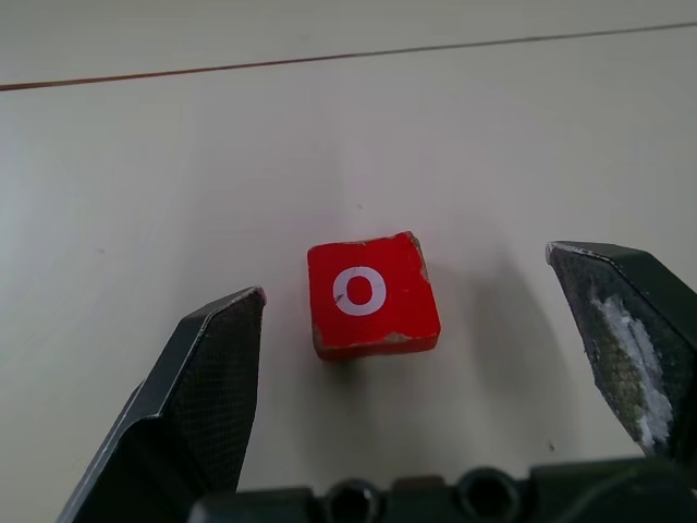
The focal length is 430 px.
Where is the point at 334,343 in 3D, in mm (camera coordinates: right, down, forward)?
(-2, 20, 104)

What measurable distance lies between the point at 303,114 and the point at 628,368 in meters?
0.137

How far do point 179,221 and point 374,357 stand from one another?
79 mm

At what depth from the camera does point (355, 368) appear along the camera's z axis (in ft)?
0.370

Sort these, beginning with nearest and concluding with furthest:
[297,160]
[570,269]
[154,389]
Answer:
[154,389] < [570,269] < [297,160]

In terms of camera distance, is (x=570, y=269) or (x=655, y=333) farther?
(x=570, y=269)

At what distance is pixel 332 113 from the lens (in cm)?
16.6

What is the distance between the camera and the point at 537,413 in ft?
0.348

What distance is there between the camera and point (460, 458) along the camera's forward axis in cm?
10.2

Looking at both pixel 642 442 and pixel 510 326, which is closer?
pixel 642 442

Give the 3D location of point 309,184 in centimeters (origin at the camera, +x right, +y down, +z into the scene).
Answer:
(-1.2, -2.6, 14.8)

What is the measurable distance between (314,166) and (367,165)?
19 millimetres

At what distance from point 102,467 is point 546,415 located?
0.316 ft

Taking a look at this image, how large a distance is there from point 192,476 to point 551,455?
0.082 meters

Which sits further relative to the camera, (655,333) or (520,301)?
(520,301)

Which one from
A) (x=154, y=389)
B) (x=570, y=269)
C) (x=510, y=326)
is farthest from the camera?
(x=510, y=326)

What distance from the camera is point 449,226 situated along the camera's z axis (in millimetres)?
136

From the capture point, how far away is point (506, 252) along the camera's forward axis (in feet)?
0.426

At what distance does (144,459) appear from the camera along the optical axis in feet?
0.198

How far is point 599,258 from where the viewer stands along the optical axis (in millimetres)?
79

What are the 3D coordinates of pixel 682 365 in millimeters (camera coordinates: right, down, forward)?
(47, 15, 59)

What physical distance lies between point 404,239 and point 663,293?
0.061 metres

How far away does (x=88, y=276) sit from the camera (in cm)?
13.3
